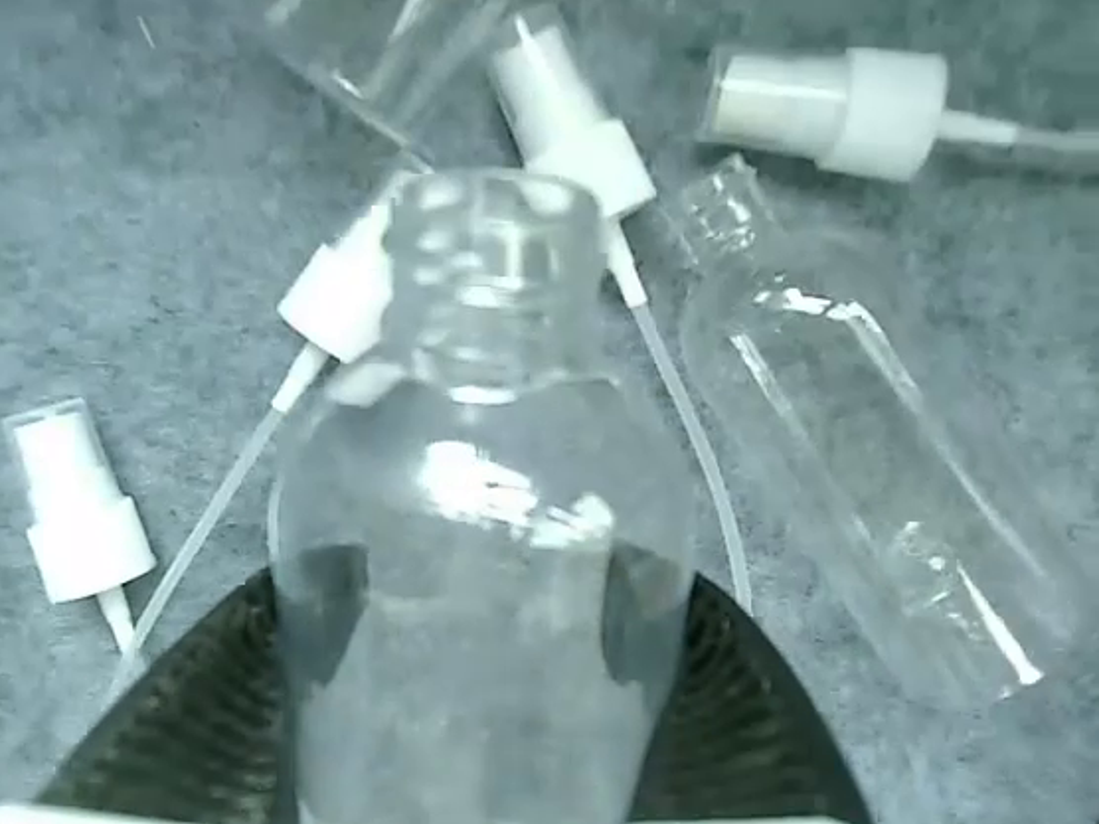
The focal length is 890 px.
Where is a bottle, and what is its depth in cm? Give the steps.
Pixel: (955, 577)
Edge pixels: (689, 189), (1031, 683)
Size in the image = sqrt((1031 - 689)^2 + (683 - 189)^2) = 601 px
Physical size: about 13.5 cm
Depth = focal length * physical size / size in the image = 890 * 13.5 / 601 = 20.0 cm
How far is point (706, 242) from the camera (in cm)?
18.9
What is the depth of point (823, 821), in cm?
7.9
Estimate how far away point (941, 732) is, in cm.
20.5
